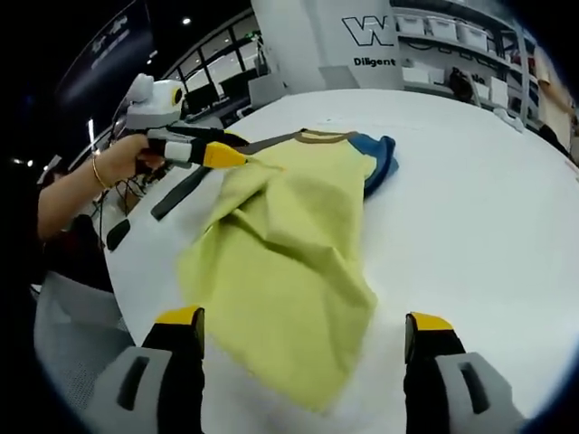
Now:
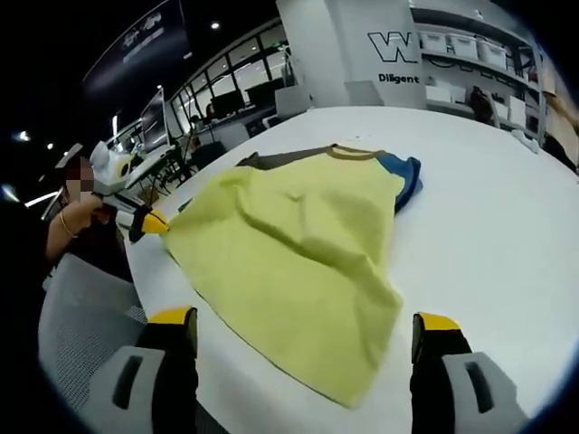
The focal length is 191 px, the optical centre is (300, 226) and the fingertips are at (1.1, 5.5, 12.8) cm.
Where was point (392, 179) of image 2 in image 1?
[363, 160]
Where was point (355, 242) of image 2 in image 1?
[321, 233]
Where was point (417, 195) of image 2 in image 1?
[392, 176]
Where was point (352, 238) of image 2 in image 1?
[319, 228]
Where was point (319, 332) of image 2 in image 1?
[288, 334]
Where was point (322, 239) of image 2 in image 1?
[288, 231]
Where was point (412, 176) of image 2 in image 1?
[385, 156]
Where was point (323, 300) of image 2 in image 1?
[290, 299]
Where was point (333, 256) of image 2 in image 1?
[300, 249]
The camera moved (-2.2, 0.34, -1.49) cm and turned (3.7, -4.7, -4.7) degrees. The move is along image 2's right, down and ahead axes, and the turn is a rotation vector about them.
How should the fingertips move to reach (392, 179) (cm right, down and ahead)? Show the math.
Same point in image 1: (363, 160)
Lens distortion: small
With the camera's turn undone = (363, 160) rotated by (-3.7, 4.7, 4.7) degrees = (384, 178)
Parallax in x = 384 - 392 = -8 px, too small to triangulate
Estimated depth ~ 24.9 cm
Right of the camera ~ 13.3 cm
Down from the camera ~ -6.8 cm
From the fingertips = (right, down, depth) - fingertips = (13.3, -6.8, 24.9) - (1.1, 5.5, 12.8) = (12.2, -12.3, 12.1) cm
Would closing now pinch that exact spot? no
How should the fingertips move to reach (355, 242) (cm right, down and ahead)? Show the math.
Same point in image 1: (321, 233)
Lens distortion: small
With the camera's turn undone = (321, 233) rotated by (-3.7, 4.7, 4.7) degrees = (336, 248)
Parallax in x = 336 - 355 = -19 px
Pixels from centre = 336 - 300 = 36 px
Depth = (focal length * move right - pixels from centre * move ahead) / parallax = (191 * (-2.2) - 36 * (-1.49)) / (-19) = (-420.2 - (-53.64)) / (-19) = -366.56 / (-19) = 19.3 cm
Right of the camera ~ 5.7 cm
Down from the camera ~ 1.7 cm
From the fingertips = (right, down, depth) - fingertips = (5.7, 1.7, 19.3) - (1.1, 5.5, 12.8) = (4.6, -3.8, 6.5) cm
Would closing now pinch that exact spot? no
